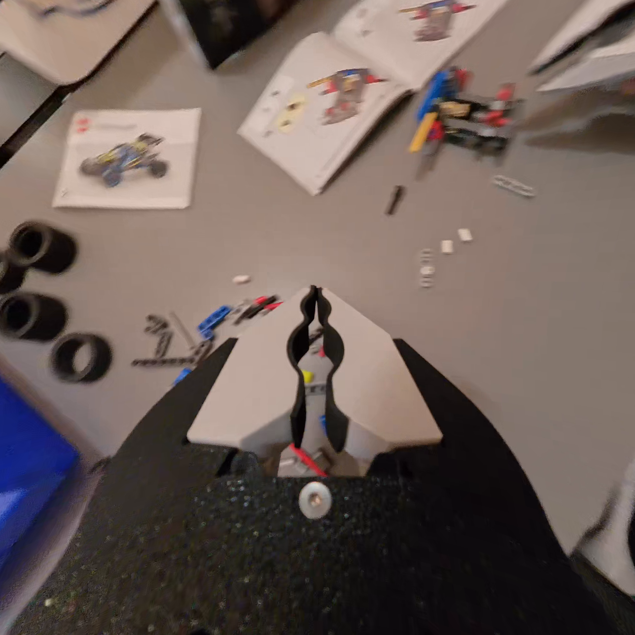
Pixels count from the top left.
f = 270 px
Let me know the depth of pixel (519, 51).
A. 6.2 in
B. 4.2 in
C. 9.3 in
C.

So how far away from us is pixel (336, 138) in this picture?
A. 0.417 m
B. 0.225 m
B.

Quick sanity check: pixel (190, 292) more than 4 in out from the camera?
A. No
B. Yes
B.

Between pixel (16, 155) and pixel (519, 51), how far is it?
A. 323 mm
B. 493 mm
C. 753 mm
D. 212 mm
B.

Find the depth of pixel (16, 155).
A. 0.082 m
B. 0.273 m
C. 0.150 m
B.

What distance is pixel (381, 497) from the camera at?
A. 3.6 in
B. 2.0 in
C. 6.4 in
B.

